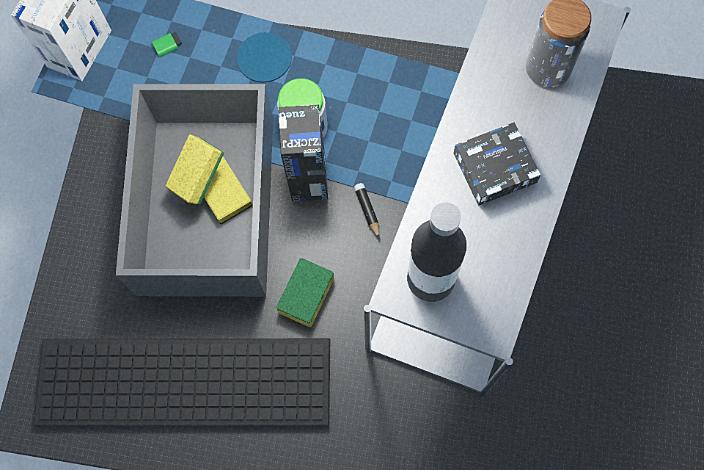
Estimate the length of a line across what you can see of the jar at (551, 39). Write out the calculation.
True size ≈ 5.8 cm
Opposite edges: (534, 34), (580, 49)
Apparent size = √((580 − 534)² + (49 − 34)²) = 48 px
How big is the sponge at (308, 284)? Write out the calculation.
True size ≈ 9.0 cm
Opposite edges: (292, 319), (318, 265)
Apparent size = √((318 − 292)² + (319 − 265)²) = 60 px
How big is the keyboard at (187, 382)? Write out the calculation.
True size ≈ 43.3 cm
Opposite edges: (38, 382), (329, 382)
Apparent size = 329 − 38 = 291 px
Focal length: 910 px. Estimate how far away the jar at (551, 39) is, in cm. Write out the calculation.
Distance from the camera = focal length × true size / apparent size = 910 × 5.8 / 48 = 110.0 cm
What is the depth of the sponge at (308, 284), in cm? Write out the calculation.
Distance from the camera = focal length × true size / apparent size = 910 × 9.0 / 60 = 136.5 cm
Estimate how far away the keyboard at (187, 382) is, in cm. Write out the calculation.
Distance from the camera = focal length × true size / apparent size = 910 × 43.3 / 291 = 135.4 cm
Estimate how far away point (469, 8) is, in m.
2.23
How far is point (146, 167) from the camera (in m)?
1.41
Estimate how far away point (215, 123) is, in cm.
148.0
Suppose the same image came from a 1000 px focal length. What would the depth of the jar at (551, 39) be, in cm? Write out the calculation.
Distance from the camera = focal length × true size / apparent size = 1000 × 5.8 / 48 = 120.8 cm
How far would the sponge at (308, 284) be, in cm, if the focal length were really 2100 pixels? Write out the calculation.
Distance from the camera = focal length × true size / apparent size = 2100 × 9.0 / 60 = 315.0 cm
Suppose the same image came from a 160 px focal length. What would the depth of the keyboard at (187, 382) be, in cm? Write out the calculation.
Distance from the camera = focal length × true size / apparent size = 160 × 43.3 / 291 = 23.8 cm
